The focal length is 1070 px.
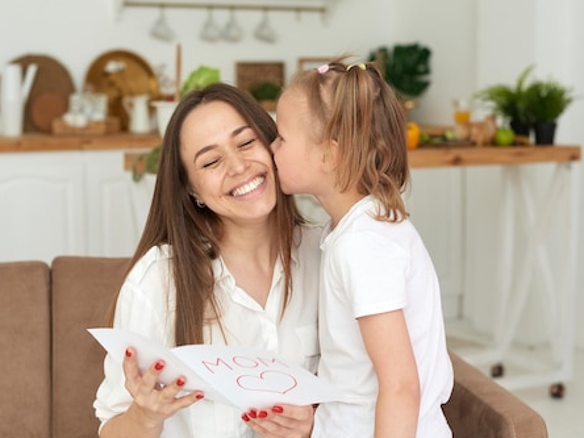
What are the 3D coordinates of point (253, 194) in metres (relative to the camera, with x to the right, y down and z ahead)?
(-0.06, -0.04, 1.78)

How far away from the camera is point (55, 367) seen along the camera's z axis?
2.23 meters

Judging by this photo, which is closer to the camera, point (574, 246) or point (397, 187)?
point (397, 187)

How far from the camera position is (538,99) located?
3987 millimetres

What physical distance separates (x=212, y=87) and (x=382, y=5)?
157 inches

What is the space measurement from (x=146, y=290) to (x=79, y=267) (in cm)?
54

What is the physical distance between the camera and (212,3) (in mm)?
5340

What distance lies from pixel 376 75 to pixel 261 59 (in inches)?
154

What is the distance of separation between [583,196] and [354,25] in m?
1.66

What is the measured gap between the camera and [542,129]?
4.00m

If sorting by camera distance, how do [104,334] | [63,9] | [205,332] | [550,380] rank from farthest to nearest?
[63,9] → [550,380] → [205,332] → [104,334]

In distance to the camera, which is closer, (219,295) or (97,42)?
(219,295)

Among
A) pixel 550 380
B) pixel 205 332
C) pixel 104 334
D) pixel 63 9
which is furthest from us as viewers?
pixel 63 9

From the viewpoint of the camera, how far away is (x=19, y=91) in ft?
15.7

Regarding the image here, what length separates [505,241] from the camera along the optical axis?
14.0ft

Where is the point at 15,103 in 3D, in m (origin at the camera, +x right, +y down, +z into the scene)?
(-1.25, -0.52, 4.79)

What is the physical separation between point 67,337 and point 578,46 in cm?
307

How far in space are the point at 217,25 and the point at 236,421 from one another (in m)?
3.76

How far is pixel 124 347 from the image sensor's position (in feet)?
5.14

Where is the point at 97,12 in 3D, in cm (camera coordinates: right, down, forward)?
(-93, -99, 509)

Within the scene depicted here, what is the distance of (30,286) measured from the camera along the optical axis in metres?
2.26

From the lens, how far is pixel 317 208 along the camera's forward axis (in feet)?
14.4

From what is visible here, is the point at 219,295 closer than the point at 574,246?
Yes
